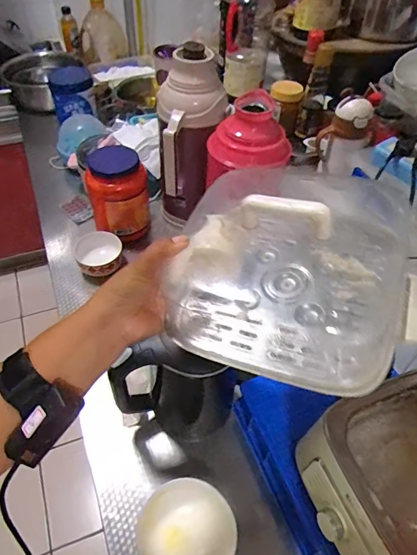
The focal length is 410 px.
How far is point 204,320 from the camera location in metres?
0.42

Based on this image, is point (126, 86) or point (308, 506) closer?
point (308, 506)

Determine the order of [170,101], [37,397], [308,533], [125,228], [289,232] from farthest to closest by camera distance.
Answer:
[125,228], [170,101], [308,533], [289,232], [37,397]

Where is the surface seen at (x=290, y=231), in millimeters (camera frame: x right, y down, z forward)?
(76, -42, 383)

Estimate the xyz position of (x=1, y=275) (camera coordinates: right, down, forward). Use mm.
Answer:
(-936, -8, 1831)

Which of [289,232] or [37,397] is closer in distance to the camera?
[37,397]

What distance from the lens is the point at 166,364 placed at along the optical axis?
51.8 centimetres

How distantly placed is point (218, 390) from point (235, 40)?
79.7cm

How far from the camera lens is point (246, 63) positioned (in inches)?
39.81

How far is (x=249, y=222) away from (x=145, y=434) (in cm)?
45.5

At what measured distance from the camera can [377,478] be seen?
525mm

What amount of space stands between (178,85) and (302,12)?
358mm

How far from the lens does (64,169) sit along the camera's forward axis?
3.751ft

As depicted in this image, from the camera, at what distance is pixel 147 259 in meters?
0.37

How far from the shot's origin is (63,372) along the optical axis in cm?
35.5

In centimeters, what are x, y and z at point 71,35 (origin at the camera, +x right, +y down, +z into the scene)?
(-50.5, -88.6, 149.7)

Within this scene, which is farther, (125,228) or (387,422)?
(125,228)

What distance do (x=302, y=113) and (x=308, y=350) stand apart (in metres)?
0.68

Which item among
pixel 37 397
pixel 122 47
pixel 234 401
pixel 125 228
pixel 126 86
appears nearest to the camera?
pixel 37 397

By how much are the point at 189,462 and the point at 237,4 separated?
3.066ft

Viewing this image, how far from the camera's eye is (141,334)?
39.2 centimetres

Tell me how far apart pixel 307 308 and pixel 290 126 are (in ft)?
2.24

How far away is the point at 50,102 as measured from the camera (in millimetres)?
1323
